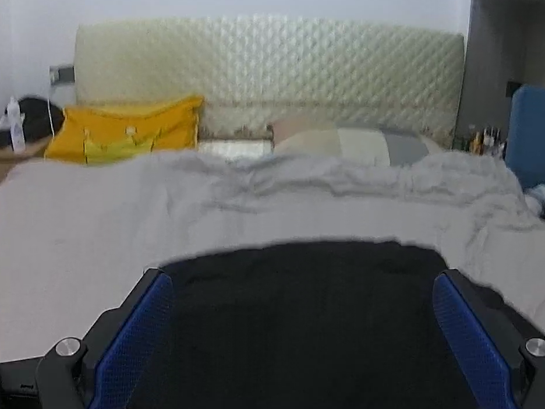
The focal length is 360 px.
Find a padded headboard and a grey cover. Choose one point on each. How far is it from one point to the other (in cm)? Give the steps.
Padded headboard: pixel (267, 72), depth ≈ 144.4 cm
Grey cover: pixel (75, 236), depth ≈ 73.8 cm
Gap in the image plane ≈ 69.6 cm
Depth gap = 144.4 − 73.8 = 70.6 cm
Straight-line distance = √(gap in the image plane² + depth gap²) = √(69.6² + 70.6²) = 99.1 cm
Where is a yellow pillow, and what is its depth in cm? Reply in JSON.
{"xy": [128, 130], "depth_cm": 127.6}
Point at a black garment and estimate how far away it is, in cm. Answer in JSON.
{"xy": [308, 341], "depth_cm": 41.8}
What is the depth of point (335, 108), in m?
1.515
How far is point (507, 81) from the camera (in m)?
1.577
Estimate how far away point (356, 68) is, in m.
1.463
